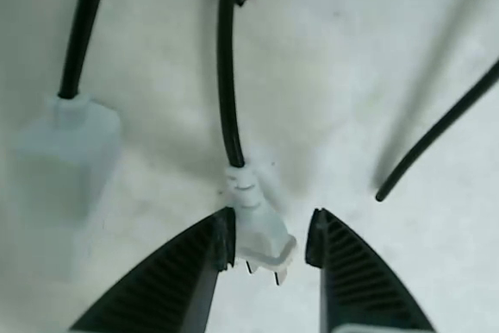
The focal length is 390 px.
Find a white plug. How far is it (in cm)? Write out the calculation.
Position in the image: (265, 243)
Edge pixels: (236, 237), (276, 212)
Apparent size = sqrt((276 - 236)^2 + (237 - 212)^2) = 47 px
Physical size ≈ 1.6 cm
Distance from the camera = focal length * physical size / apparent size = 390 * 1.6 / 47 = 13.3 cm
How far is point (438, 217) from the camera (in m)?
0.133
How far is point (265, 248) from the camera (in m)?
0.132
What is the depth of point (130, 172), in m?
0.133
